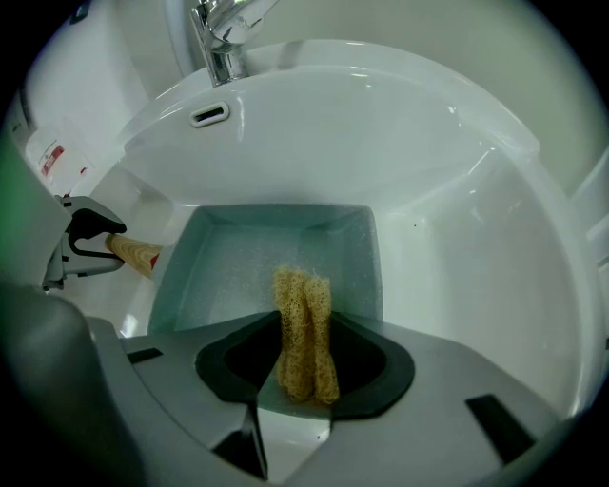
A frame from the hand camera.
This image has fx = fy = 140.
Does the surface at (178, 195) or the square grey-green pan at pixel (277, 258) sit farther from the camera?
a: the surface at (178, 195)
b: the square grey-green pan at pixel (277, 258)

a

What distance is the surface at (203, 136) from the camera at?
a: 4.6 inches
b: 2.8 inches

a

Between the surface at (178, 195) and the square grey-green pan at pixel (277, 258), what's the distance?
a: 8.4 inches
b: 16.2 inches

a

is the surface at (371, 314) further away than 2 inches from cam
a: Yes
b: No

a

